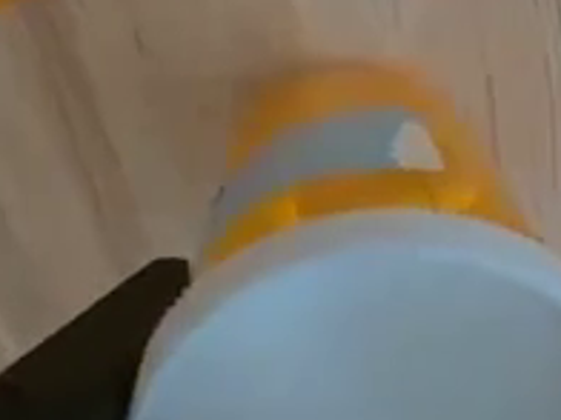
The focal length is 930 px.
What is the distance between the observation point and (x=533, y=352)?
0.223 feet

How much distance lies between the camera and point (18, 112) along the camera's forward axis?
143 millimetres

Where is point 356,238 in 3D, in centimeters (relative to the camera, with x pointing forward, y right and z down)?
(6.8, 0.6, 0.2)

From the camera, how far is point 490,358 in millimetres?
68

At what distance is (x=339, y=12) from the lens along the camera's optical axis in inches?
5.05

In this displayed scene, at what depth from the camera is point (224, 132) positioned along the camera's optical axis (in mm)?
138

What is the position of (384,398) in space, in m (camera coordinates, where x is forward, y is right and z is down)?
(0.068, 0.008, 0.014)

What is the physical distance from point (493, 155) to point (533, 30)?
0.062ft

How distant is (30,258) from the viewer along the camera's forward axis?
154 mm

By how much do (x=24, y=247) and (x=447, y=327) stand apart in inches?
3.98

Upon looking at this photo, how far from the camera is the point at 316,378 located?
0.224ft

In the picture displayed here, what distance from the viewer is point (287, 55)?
0.132 meters

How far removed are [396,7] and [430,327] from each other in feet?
0.228

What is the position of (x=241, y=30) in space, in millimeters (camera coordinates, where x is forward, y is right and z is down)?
(132, -5, -26)

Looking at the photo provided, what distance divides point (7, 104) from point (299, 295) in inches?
3.56

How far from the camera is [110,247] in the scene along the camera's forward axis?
150 millimetres

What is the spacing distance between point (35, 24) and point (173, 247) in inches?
1.59
